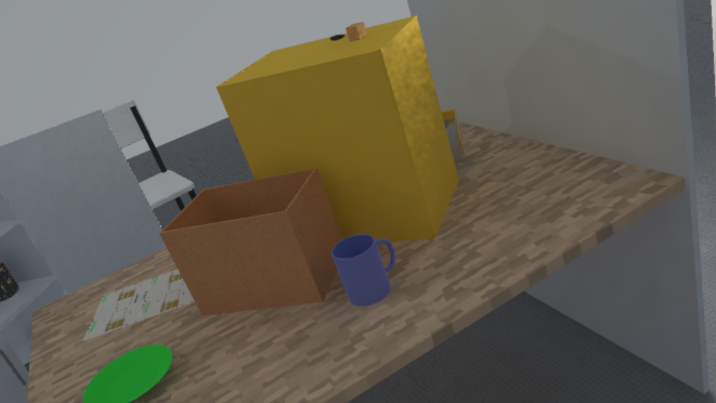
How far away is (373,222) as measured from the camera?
4.533ft

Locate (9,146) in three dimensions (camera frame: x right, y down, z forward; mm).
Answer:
(-1154, -182, 2038)

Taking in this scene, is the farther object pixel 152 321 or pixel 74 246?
pixel 74 246

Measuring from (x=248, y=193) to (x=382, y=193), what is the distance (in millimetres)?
319

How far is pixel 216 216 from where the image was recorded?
1463 mm

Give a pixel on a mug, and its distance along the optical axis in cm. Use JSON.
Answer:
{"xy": [363, 269], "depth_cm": 115.7}

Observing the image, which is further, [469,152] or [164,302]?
[469,152]

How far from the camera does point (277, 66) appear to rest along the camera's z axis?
1.34m

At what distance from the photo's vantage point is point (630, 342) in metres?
1.67

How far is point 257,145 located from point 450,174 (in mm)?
484

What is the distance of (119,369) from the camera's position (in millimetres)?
1247

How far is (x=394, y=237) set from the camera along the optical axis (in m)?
1.38

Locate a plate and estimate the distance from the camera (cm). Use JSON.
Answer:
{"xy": [127, 377], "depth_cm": 122.3}

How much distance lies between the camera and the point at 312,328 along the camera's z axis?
1.18m

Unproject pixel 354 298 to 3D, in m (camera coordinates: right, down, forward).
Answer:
(-0.006, 0.193, 1.194)

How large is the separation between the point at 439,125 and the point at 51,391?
1042 millimetres

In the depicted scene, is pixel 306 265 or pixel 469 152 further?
pixel 469 152

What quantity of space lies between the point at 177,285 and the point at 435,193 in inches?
27.36

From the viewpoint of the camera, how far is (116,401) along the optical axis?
1.16 m
